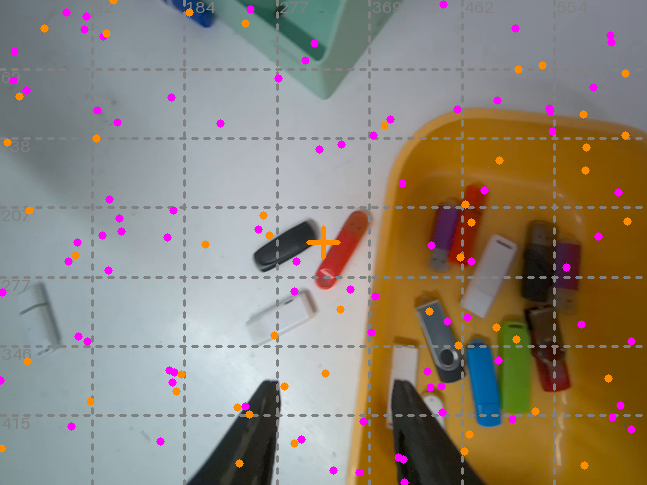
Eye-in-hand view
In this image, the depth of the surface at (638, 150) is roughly 14.4 cm.
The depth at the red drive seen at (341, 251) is 20.6 cm.
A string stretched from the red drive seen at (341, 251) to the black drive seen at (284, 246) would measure 4.5 cm.
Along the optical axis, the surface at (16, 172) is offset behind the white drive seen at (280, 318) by 3.3 cm.
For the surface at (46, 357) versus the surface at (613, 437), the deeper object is the surface at (46, 357).
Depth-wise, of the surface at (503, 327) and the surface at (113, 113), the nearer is the surface at (503, 327).
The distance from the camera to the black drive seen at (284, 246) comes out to 21.4 cm.
